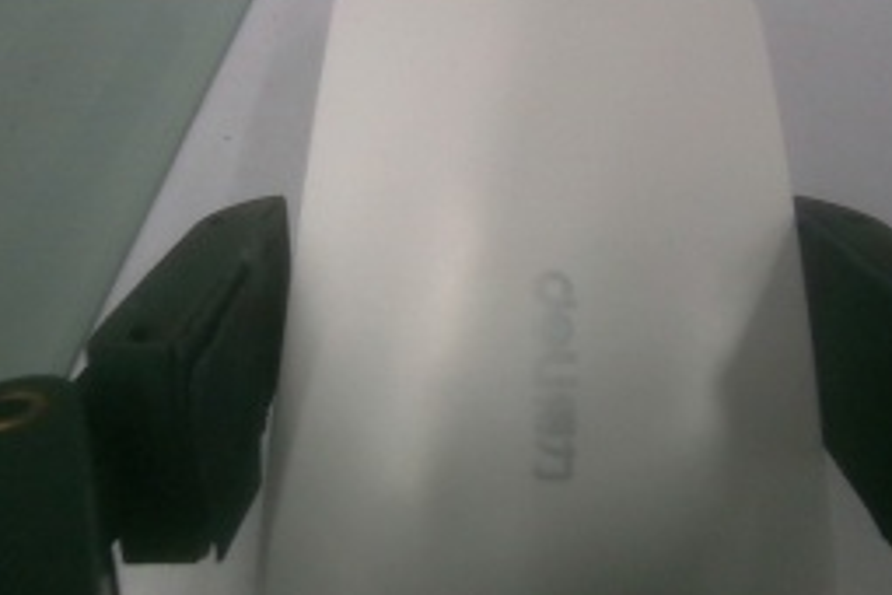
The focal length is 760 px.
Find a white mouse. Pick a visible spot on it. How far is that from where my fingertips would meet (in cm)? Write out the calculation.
Where the fingertips would meet: at (519, 250), depth ≈ 11.4 cm
White mouse: at (550, 456), depth ≈ 8.1 cm
Ahead = object depth − fingertip depth = 8.1 − 11.4 = -3.3 cm
Right of the fingertips ≈ 0.1 cm
Down from the fingertips ≈ 2.0 cm
Total distance = √(ahead² + right² + down²) = √((-3.3)² + 0.1² + 2.0²) = 3.9 cm
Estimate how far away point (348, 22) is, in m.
0.091
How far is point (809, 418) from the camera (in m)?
0.085
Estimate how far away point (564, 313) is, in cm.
8.3
